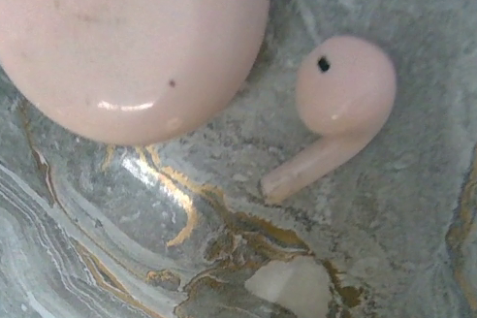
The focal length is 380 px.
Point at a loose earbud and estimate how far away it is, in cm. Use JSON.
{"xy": [337, 94], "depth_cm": 5.8}
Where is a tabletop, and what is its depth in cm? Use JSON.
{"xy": [28, 263], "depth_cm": 11.3}
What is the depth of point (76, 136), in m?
0.089
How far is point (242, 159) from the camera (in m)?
0.079
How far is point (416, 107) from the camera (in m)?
0.065
